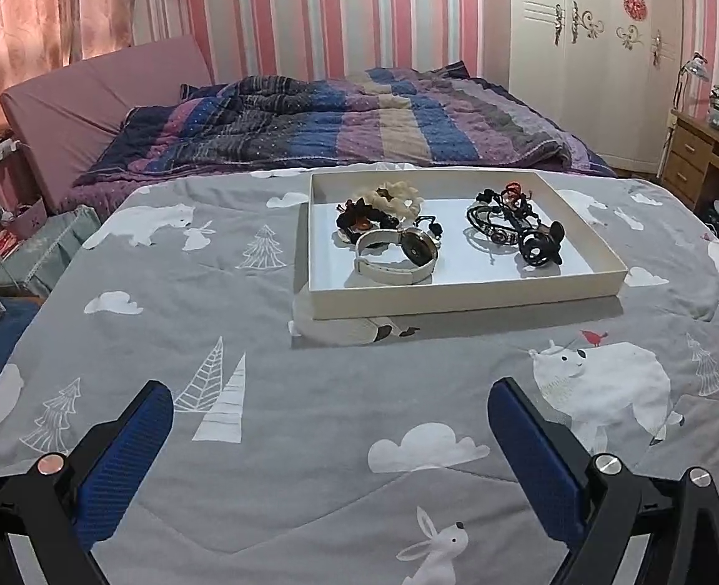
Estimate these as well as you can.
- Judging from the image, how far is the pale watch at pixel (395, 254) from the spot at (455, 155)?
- ~0.939 metres
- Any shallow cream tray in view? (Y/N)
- Y
